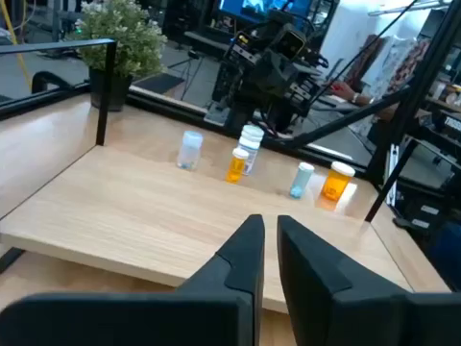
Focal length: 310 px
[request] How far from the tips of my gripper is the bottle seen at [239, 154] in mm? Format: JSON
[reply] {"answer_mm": 400}
